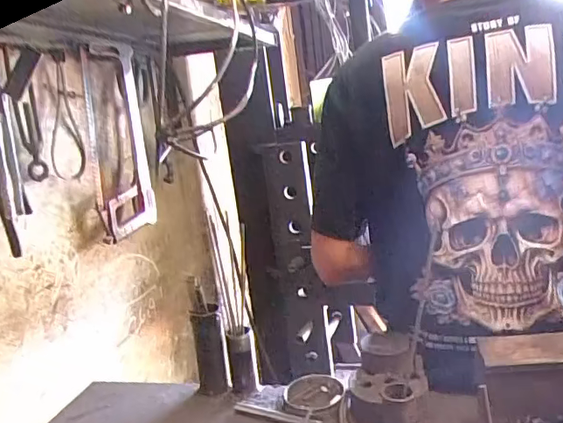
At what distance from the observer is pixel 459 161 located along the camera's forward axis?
0.663m

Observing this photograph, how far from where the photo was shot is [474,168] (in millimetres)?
663

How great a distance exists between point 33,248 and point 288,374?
78.9cm

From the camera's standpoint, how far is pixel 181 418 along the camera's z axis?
0.746 m

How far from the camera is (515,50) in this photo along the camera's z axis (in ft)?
2.095

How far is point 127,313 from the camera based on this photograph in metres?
1.053

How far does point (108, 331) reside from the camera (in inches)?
38.95

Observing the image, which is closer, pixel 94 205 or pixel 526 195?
pixel 526 195

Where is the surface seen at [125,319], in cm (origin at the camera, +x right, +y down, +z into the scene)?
(-31.9, 22.0, 104.7)

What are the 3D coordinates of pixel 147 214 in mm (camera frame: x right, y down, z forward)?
(-265, 6, 1012)

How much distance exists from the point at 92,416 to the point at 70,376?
0.128m

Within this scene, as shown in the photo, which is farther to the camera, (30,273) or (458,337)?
(30,273)

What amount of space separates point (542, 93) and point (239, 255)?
0.909 m

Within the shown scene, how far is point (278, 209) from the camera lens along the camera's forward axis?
1337 millimetres

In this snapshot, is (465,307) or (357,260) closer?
(465,307)

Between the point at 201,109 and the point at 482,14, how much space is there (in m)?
1.011

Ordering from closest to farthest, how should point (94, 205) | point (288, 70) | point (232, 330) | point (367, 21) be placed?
point (232, 330), point (94, 205), point (367, 21), point (288, 70)

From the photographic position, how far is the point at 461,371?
0.718 metres

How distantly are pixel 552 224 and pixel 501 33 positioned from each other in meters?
0.249

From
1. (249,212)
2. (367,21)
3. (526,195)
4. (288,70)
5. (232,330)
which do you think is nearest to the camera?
(526,195)

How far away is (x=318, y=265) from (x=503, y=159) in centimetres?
30.7

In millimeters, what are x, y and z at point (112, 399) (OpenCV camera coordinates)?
(-264, 293, 799)

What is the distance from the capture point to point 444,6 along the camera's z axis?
68.8 centimetres
